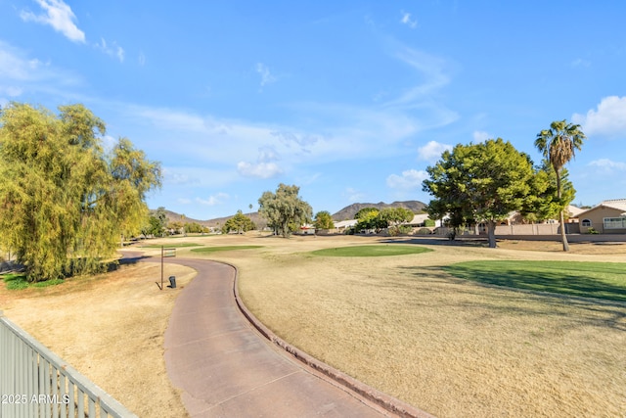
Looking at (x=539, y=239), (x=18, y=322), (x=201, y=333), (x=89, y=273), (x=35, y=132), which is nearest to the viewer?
(x=201, y=333)

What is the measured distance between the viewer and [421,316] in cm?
955

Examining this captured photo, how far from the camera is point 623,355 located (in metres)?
6.21

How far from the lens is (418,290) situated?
13.4 metres

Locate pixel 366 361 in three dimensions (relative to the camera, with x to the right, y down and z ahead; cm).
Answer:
(124, 356, 668)

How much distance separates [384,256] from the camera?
92.6 feet

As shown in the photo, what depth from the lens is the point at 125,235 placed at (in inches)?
987

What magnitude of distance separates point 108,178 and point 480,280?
27.6m

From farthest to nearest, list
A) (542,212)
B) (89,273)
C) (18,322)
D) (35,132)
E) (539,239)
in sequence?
1. (539,239)
2. (542,212)
3. (89,273)
4. (35,132)
5. (18,322)

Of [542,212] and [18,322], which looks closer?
[18,322]

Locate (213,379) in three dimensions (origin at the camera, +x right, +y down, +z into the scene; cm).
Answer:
(-227, 389, 655)

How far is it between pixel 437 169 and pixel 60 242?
42638 mm

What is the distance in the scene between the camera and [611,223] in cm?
4294

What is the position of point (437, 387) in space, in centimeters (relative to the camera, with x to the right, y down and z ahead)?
(237, 339, 545)

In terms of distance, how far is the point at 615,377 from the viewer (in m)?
5.42

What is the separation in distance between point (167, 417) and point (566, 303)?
41.5 feet

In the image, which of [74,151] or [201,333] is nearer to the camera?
[201,333]

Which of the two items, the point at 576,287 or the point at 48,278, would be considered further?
the point at 48,278

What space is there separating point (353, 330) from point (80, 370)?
7.36 metres

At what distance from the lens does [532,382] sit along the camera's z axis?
5426mm

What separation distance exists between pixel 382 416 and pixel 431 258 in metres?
23.1

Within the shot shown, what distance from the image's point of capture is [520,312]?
9367 mm

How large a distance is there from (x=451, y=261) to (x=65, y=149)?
1244 inches
